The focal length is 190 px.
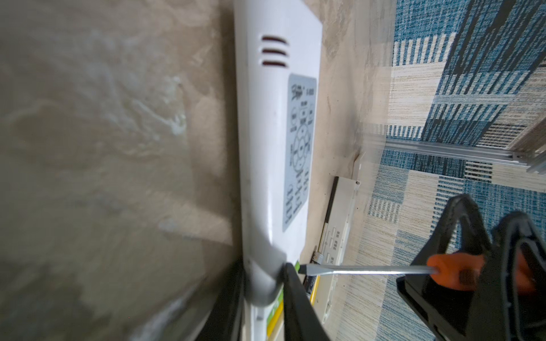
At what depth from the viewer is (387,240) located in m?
0.663

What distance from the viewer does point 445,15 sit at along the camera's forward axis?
14.38 inches

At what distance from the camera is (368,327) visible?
1.971ft

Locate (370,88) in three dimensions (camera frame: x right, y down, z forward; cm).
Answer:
(16.9, -11.1, 29.5)

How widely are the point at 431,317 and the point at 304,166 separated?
0.169 meters

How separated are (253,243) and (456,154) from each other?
888mm

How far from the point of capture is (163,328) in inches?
2.66

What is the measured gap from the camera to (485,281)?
0.389ft

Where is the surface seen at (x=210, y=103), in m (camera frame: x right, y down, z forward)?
(-0.018, -0.020, 0.066)

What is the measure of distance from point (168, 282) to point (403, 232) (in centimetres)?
80.2

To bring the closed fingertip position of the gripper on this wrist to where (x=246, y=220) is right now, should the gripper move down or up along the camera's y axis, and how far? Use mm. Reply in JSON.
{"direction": "up", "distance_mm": 31}

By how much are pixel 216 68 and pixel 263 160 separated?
0.033 m

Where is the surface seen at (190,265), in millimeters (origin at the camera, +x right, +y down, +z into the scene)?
(-27, 35, 72)

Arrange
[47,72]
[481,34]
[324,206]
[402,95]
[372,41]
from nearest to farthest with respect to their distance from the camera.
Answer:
[47,72], [324,206], [372,41], [481,34], [402,95]

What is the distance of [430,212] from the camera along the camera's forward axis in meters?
0.638

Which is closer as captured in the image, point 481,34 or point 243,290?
point 243,290

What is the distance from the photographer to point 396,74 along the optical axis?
0.511 metres

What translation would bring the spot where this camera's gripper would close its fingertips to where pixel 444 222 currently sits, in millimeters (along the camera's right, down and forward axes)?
(138, -10, 49)

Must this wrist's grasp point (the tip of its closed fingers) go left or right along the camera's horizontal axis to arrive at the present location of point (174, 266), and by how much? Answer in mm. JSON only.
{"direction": "left", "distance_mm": 30}

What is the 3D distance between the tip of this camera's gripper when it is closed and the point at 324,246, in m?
0.143

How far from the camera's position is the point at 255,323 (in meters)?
0.089

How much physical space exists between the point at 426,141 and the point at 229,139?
87.4 centimetres

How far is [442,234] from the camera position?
0.470ft

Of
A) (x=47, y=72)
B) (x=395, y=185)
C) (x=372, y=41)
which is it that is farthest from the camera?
(x=395, y=185)

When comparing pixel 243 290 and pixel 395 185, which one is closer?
pixel 243 290

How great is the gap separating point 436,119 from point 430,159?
0.167m

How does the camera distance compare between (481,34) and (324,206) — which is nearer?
(324,206)
